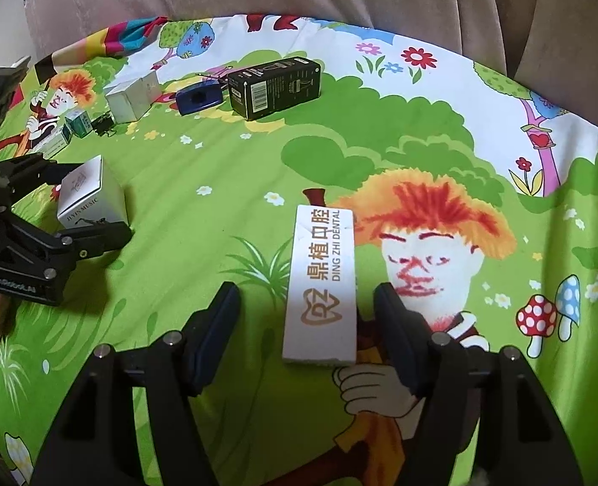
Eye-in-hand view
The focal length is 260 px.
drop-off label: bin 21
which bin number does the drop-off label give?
the label says bin 21.
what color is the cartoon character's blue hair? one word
orange
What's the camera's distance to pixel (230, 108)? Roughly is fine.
9 inches
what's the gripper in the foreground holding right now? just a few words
nothing, its jaws are open
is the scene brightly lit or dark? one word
bright
